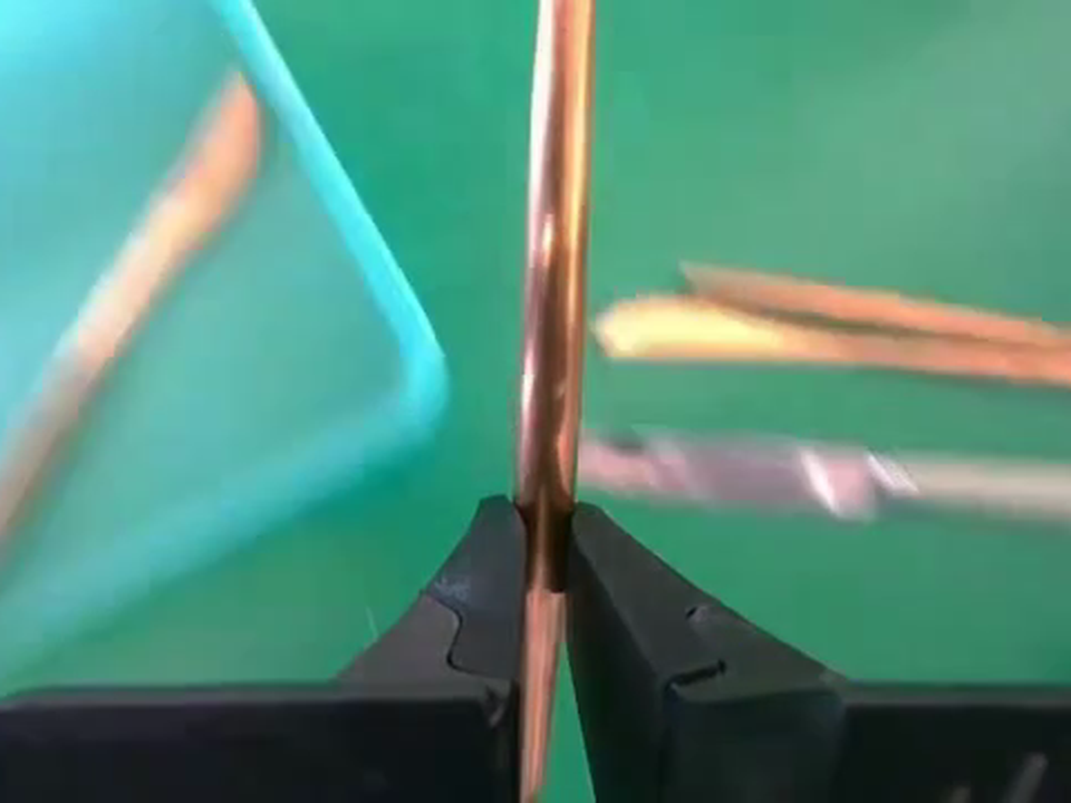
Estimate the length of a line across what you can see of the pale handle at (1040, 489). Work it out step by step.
Real span: about 1.9 cm
Opposite edges: (1036, 517), (1044, 464)
Apparent span = sqrt((1044 - 1036)^2 + (517 - 464)^2) = 54 px
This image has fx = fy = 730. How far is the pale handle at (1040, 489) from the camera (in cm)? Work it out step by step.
Distance from the camera = focal length * real span / apparent span = 730 * 1.9 / 54 = 25.7 cm
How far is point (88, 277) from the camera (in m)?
0.237
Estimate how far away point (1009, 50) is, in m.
0.248
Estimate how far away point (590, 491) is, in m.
0.246
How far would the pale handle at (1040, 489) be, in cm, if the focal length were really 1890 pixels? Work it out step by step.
Distance from the camera = focal length * real span / apparent span = 1890 * 1.9 / 54 = 66.5 cm
